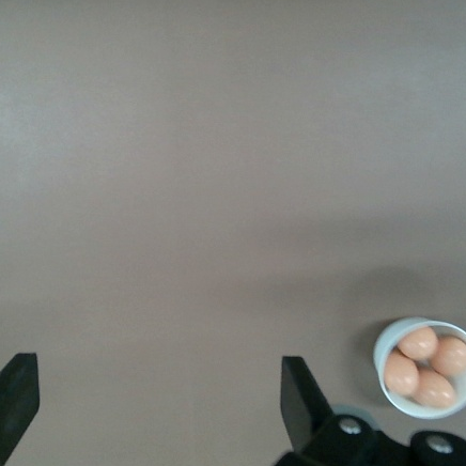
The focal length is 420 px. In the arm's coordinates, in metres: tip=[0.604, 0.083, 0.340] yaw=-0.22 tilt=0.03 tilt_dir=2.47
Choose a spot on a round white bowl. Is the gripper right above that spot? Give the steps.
Round white bowl: at (378, 361)
Going straight down, the gripper lands at: (185, 234)
Error right in the image ≈ 0.227 m
Error up in the image ≈ -0.153 m
Image right, in the arm's axes = (cos(yaw), sin(yaw)) = (cos(-0.22), sin(-0.22)) = (0.976, -0.218)
Image up, in the arm's axes = (-sin(yaw), cos(yaw)) = (0.218, 0.976)
Move = error right × image right + error up × image up = 0.227 × (0.976, -0.218) + (-0.153) × (0.218, 0.976) = (0.188, -0.199) m
Target = tip + move = (0.604, 0.083) + (0.188, -0.199) = (0.792, -0.116) m
Length of the move = √(0.188² + (-0.199)²) = 0.274 m
Lined up (within 0.02 m)? 0.274 ≥ 0.02, so no
